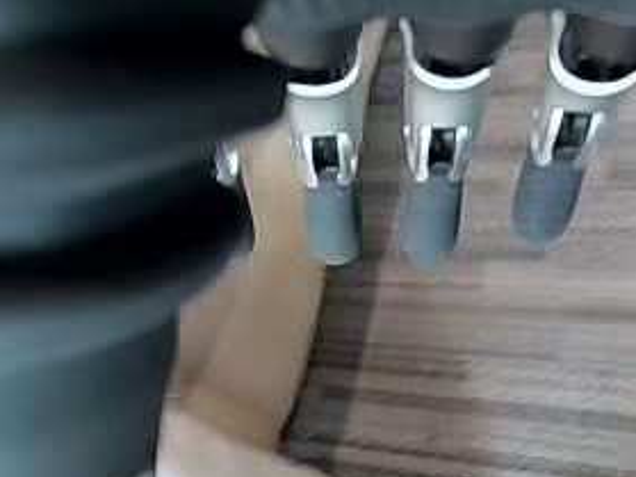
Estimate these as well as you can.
Can you estimate how far the surface at 609,220 is from the surface at 12,286? Use a full sentence.
The real-world distance between the surface at 12,286 and the surface at 609,220 is approximately 71.7 centimeters.
Which is nearer in depth, the surface at 609,220 or the surface at 354,53? Use a full sentence.
Between the surface at 609,220 and the surface at 354,53, the lens is nearest to the surface at 354,53.
How far into the scene is the surface at 577,76, counting from the camera? Use a full sentence.
In camera coordinates, the surface at 577,76 has a depth of 14.5 centimeters.
The surface at 422,427 — depth? Use a full sentence.
The surface at 422,427 appears at a camera distance of 67.1 centimeters.
Tell me the depth offset from the surface at 80,279 to the surface at 532,464. Use a full sentence.
How much farther the surface at 532,464 is than the surface at 80,279 from the camera: 57.0 centimeters.
distance camera the surface at 12,286
Use a full sentence.
The camera's distance to the surface at 12,286 comes out to 4.9 centimeters.
how far apart the surface at 422,427 and the surface at 532,464
Use a full sentence.
The actual distance between the surface at 422,427 and the surface at 532,464 is close to 10.5 centimeters.
